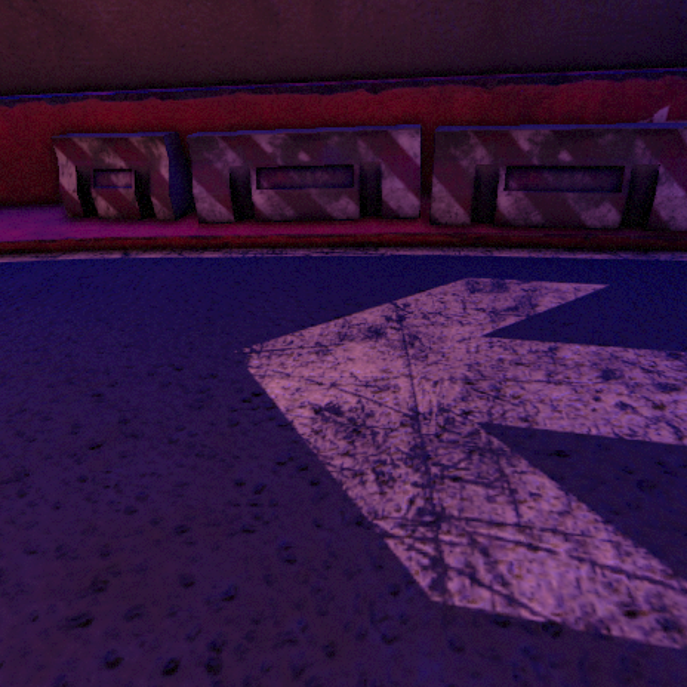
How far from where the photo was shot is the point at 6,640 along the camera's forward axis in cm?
163

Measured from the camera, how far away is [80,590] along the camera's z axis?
5.83 ft

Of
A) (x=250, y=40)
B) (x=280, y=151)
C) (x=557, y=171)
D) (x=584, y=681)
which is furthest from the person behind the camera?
(x=250, y=40)

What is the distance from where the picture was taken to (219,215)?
539cm

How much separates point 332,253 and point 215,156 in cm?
174

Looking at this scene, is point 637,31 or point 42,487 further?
point 637,31

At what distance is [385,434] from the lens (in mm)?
2423

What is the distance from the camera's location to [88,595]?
175cm

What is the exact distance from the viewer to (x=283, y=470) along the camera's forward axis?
2.25 meters

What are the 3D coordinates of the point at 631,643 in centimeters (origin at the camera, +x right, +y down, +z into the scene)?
(94, 98, 148)

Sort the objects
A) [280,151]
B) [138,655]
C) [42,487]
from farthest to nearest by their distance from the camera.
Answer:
[280,151] > [42,487] > [138,655]

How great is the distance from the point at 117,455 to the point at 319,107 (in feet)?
16.0

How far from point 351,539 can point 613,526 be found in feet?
3.49

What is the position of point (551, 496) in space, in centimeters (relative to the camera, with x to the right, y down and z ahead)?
(91, 67, 201)

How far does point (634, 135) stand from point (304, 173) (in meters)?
3.19

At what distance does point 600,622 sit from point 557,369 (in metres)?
1.58

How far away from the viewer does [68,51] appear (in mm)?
6284

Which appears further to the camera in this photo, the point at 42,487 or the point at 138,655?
the point at 42,487

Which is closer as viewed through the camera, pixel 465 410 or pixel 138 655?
pixel 138 655

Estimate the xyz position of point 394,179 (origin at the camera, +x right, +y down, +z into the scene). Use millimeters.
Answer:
(553, -1726, 5083)

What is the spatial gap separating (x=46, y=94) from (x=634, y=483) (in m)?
7.78

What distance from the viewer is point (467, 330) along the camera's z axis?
330 centimetres

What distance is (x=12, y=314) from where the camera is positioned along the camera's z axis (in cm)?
395
